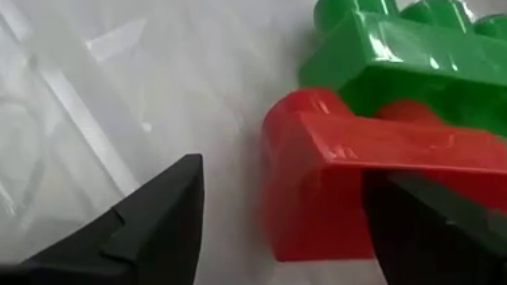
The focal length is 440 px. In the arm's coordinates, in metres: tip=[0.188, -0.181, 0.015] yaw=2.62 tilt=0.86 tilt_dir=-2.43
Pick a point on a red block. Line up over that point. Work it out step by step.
Red block: pixel (336, 207)
Spot straight below the gripper: (283, 179)
Gap right in the image ≈ 0.010 m
Gap up in the image ≈ -0.008 m
Image right, in the arm's axes = (cos(yaw), sin(yaw)) = (cos(2.62), sin(2.62)) = (-0.867, 0.498)
Image up, in the arm's axes = (-sin(yaw), cos(yaw)) = (-0.498, -0.867)
Move = gap right · image right + gap up · image up = 0.010 · (-0.867, 0.498) + (-0.008) · (-0.498, -0.867) = (-0.005, 0.012) m
Target = tip + move = (0.188, -0.181) + (-0.005, 0.012) = (0.183, -0.169) m
Distance to move = √((-0.005)² + 0.012²) = 0.013 m
Lined up before the move (within 0.02 m)? 0.013 < 0.02, so yes
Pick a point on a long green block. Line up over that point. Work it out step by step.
Long green block: pixel (472, 59)
Spot straight below the gripper: (283, 179)
Gap right in the image ≈ 0.061 m
Gap up in the image ≈ 0.041 m
Image right, in the arm's axes = (cos(yaw), sin(yaw)) = (cos(2.62), sin(2.62)) = (-0.867, 0.498)
Image up, in the arm's axes = (-sin(yaw), cos(yaw)) = (-0.498, -0.867)
Move = gap right · image right + gap up · image up = 0.061 · (-0.867, 0.498) + 0.041 · (-0.498, -0.867) = (-0.073, -0.005) m
Target = tip + move = (0.188, -0.181) + (-0.073, -0.005) = (0.115, -0.186) m
Distance to move = √((-0.073)² + (-0.005)²) = 0.073 m
Lined up before the move (within 0.02 m)? 0.073 ≥ 0.02, so no
